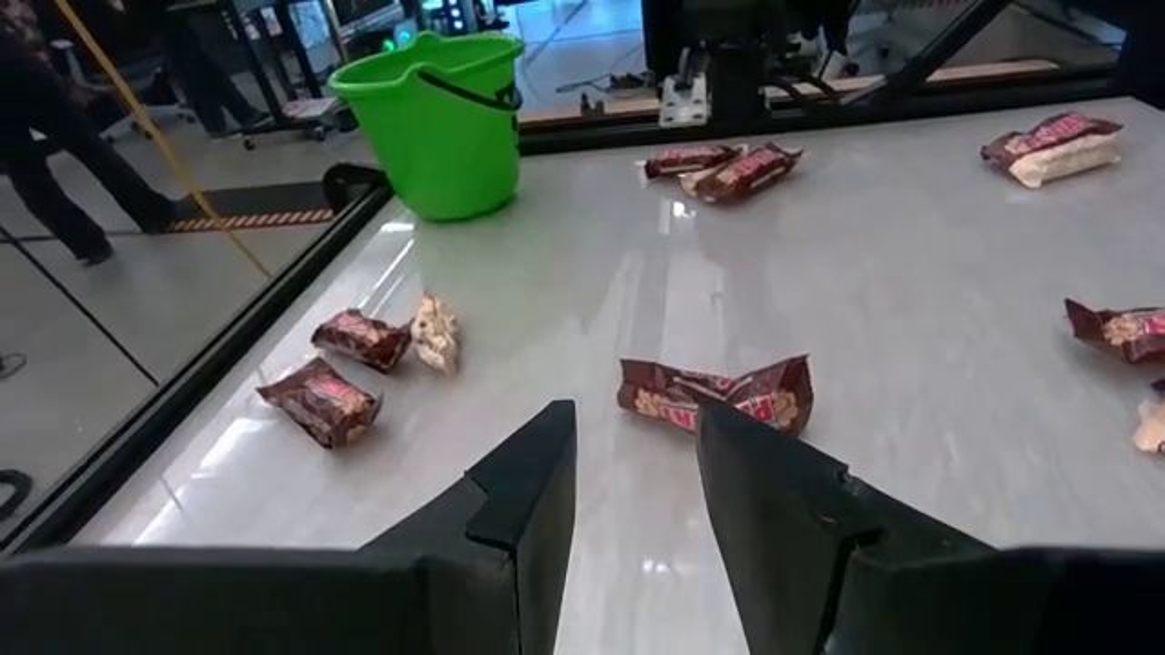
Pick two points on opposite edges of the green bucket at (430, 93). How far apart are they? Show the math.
Physical size: about 12.7 cm
Opposite edges: (361, 126), (516, 126)
Size in the image = 516 - 361 = 155 px
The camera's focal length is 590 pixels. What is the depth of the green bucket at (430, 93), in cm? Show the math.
Distance from the camera = focal length * physical size / size in the image = 590 * 12.7 / 155 = 48.3 cm
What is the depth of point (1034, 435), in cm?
26.3
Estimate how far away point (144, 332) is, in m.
2.16
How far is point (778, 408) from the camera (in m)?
0.27
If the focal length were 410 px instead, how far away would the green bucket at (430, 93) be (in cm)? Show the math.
Distance from the camera = focal length * physical size / size in the image = 410 * 12.7 / 155 = 33.6 cm
